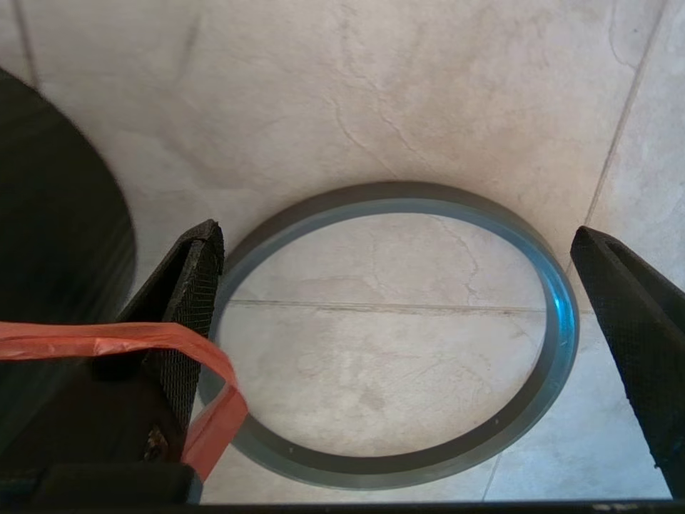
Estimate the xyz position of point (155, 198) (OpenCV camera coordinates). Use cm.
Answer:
(-10.4, -3.3, 25.9)

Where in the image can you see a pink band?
[51,340]

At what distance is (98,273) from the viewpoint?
220 millimetres

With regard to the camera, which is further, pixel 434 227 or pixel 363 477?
pixel 363 477

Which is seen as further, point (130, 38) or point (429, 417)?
point (429, 417)

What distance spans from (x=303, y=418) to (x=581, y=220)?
240 mm

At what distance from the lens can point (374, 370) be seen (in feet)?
1.07

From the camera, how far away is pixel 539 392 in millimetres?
334

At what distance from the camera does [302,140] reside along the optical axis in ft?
0.81

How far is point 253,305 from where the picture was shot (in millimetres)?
293

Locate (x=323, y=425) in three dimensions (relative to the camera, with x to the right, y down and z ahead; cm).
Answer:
(-1.4, 13.0, 35.3)

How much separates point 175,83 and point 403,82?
113 mm

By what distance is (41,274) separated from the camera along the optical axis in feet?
0.59

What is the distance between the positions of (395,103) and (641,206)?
6.41 inches

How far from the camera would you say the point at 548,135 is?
24.2 centimetres

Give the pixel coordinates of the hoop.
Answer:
[554, 343]

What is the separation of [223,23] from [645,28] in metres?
0.21

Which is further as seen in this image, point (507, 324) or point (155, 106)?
point (507, 324)

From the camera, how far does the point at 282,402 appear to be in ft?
1.11
